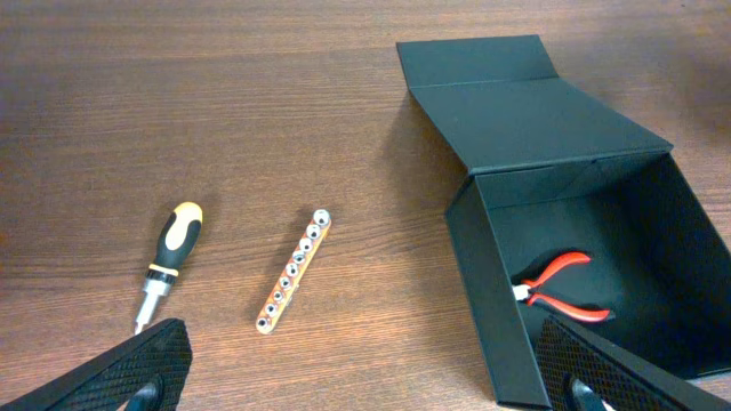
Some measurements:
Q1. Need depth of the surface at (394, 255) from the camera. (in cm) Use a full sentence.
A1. Along the camera's viewing axis, the surface at (394, 255) is 35.9 cm out.

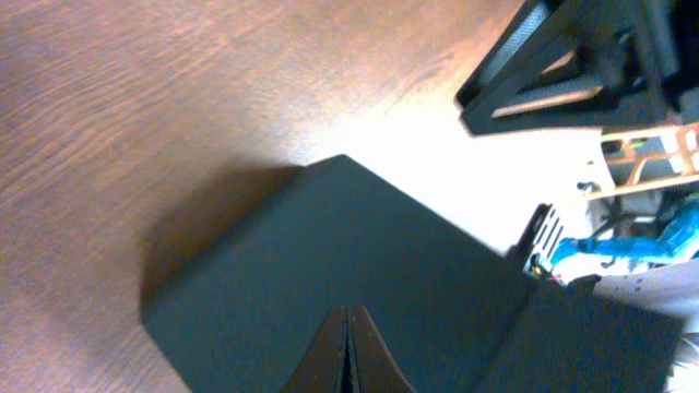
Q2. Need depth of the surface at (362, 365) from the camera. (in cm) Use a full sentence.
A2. Along the camera's viewing axis, the surface at (362, 365) is 6.2 cm out.

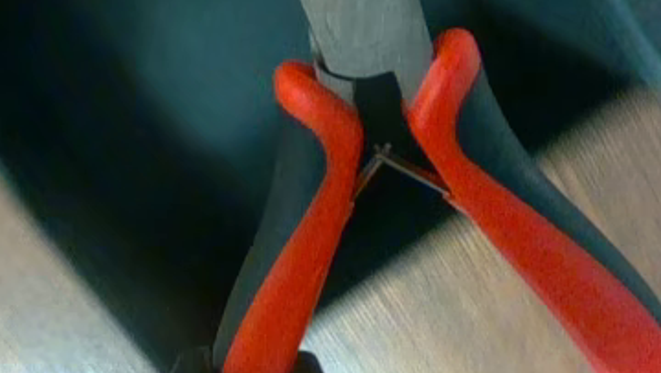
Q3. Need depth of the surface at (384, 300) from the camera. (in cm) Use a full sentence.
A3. Along the camera's viewing axis, the surface at (384, 300) is 29.0 cm out.

